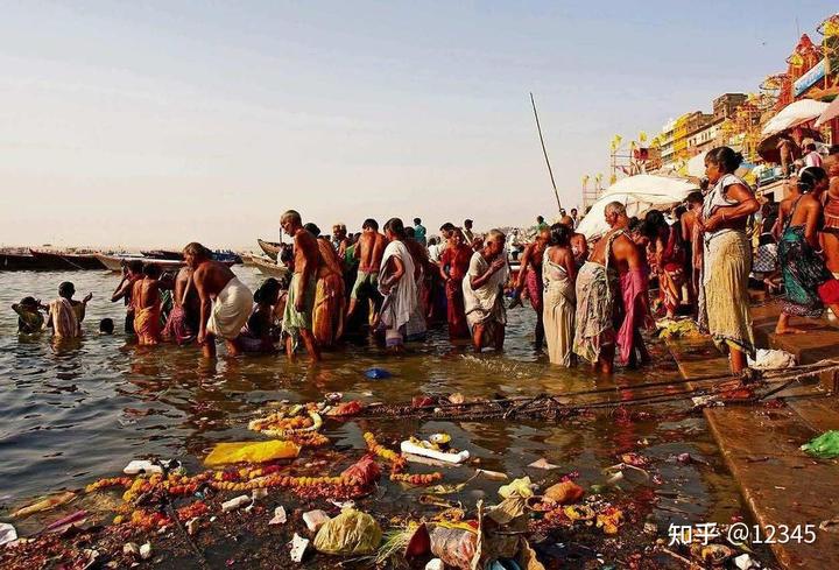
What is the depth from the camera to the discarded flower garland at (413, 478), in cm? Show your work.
Edges: (390, 477), (443, 477)
True size parallel to the image plane ≈ 31.4 cm
Size in pixels = 443 - 390 = 53 px
Focal length ≈ 610 px
Depth = focal length · true size / size in pixels = 610 · 31.4 / 53 = 361.4 cm
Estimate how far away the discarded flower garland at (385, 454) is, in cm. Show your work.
Edges: (363, 434), (404, 469)
True size parallel to the image plane ≈ 35.6 cm
Size in pixels = √((404 - 363)² + (469 - 434)²) = 54 px
Depth = focal length · true size / size in pixels = 610 · 35.6 / 54 = 402.1 cm
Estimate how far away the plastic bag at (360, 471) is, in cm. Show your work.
Edges: (347, 484), (377, 462)
True size parallel to the image plane ≈ 22.1 cm
Size in pixels = √((377 - 347)² + (484 - 462)²) = 37 px
Depth = focal length · true size / size in pixels = 610 · 22.1 / 37 = 364.4 cm
